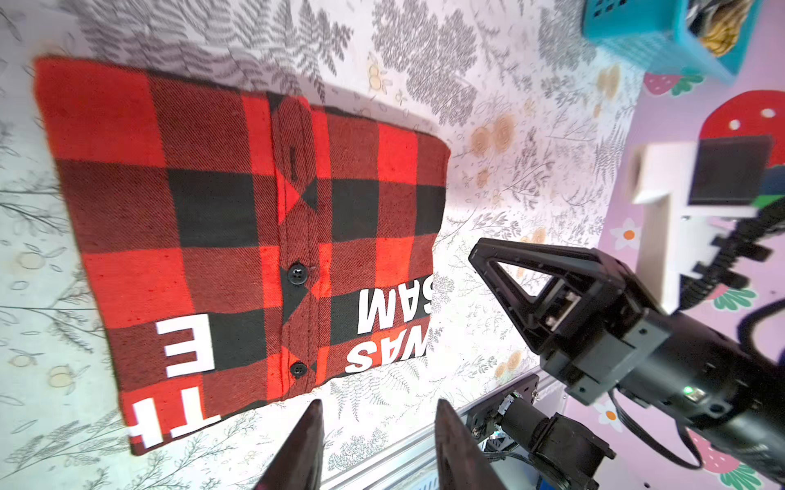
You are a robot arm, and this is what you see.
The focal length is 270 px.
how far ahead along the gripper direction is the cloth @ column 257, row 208 9.9 cm.
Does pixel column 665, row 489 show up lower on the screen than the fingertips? Yes.
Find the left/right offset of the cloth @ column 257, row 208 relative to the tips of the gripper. Left 7.5 cm.
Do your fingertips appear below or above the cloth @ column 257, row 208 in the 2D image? Below.
